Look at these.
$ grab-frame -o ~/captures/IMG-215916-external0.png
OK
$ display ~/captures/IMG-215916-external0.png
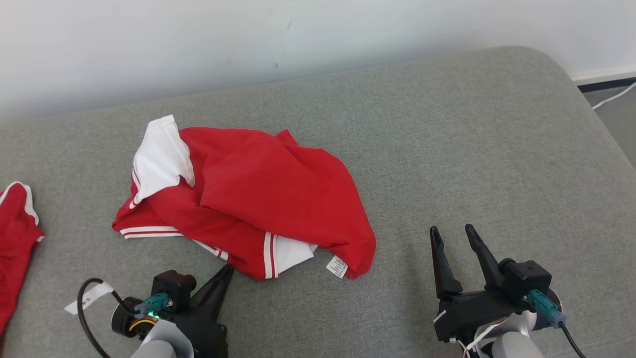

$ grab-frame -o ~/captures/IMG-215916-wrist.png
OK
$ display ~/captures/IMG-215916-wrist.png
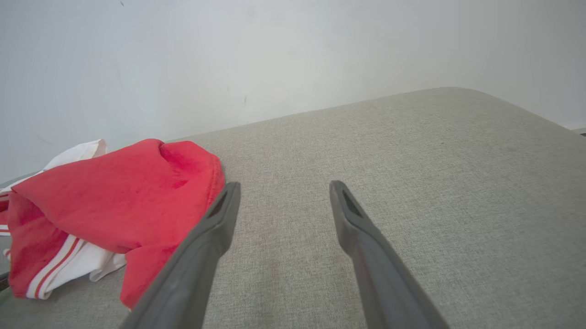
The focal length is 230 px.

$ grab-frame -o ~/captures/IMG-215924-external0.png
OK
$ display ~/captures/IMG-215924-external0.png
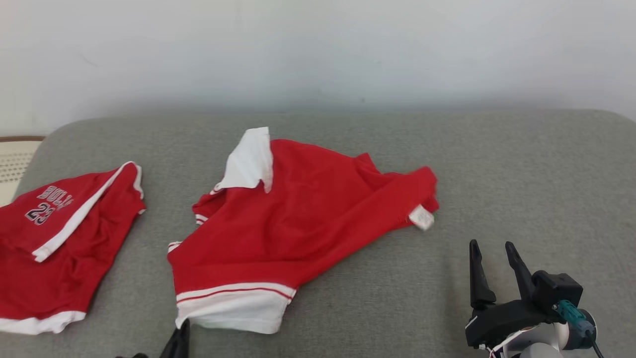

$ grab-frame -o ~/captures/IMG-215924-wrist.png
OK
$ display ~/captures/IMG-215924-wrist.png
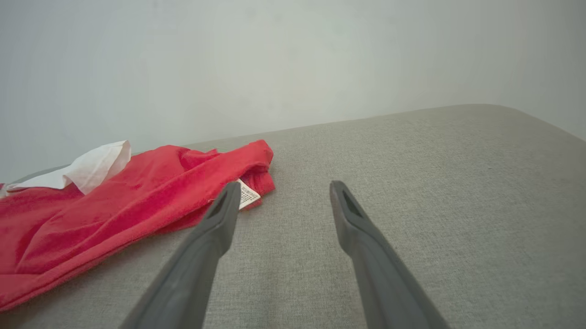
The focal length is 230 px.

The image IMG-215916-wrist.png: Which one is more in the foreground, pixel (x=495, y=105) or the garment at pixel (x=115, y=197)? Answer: garment at pixel (x=115, y=197)
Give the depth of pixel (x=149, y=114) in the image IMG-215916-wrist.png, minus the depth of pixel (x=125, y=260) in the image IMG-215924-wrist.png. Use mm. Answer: 340
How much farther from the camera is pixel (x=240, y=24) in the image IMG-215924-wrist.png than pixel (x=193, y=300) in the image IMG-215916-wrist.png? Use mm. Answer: 375
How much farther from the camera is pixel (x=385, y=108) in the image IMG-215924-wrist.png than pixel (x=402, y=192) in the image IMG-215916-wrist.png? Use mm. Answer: 328
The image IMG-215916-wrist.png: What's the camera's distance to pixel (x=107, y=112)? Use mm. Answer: 523
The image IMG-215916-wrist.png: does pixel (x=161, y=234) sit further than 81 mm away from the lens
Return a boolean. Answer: True
